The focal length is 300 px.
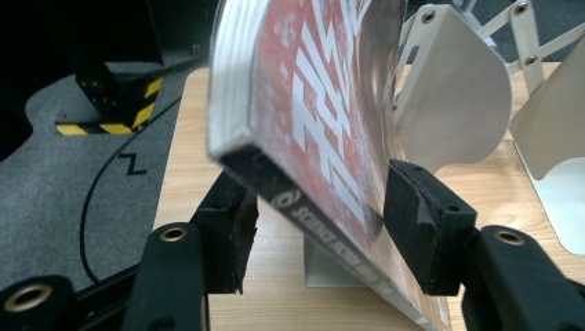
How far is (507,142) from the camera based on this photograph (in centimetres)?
34.3

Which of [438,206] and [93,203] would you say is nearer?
[438,206]

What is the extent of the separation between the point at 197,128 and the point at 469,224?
0.32 m

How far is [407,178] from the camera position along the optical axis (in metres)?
0.09

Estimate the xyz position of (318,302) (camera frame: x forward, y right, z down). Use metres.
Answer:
(0.242, 0.020, 0.111)

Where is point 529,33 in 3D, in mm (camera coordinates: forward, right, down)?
(243, 193, -108)

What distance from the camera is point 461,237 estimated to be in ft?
0.23

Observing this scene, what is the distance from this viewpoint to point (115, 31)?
1163mm

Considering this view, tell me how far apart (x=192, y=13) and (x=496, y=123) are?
4.666 ft

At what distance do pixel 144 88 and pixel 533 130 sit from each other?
4.433 ft

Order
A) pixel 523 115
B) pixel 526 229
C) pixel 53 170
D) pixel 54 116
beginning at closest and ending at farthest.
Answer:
pixel 526 229 < pixel 523 115 < pixel 53 170 < pixel 54 116

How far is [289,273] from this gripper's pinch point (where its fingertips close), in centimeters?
16.9

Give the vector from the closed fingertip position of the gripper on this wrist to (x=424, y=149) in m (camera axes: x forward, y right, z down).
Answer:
(0.155, 0.107, -0.017)

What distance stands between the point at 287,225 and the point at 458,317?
15.8 cm

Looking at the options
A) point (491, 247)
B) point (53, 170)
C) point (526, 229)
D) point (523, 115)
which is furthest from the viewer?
point (53, 170)

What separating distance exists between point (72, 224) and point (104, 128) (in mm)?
395

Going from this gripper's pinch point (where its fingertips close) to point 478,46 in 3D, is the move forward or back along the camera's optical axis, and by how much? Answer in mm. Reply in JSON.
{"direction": "forward", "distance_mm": 78}

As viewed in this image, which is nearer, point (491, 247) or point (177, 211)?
point (491, 247)

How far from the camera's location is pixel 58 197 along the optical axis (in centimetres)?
99.6

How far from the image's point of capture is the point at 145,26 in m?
1.15

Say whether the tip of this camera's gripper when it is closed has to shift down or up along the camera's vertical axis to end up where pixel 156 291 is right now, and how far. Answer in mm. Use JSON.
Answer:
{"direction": "down", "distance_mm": 20}

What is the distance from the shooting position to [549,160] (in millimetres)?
275

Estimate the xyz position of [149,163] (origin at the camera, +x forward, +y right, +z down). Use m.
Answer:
(1.077, -0.516, -0.010)

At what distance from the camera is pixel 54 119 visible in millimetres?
1199

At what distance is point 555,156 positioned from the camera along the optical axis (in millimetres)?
268

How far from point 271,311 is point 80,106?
1320 millimetres

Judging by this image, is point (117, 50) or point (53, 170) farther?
point (117, 50)
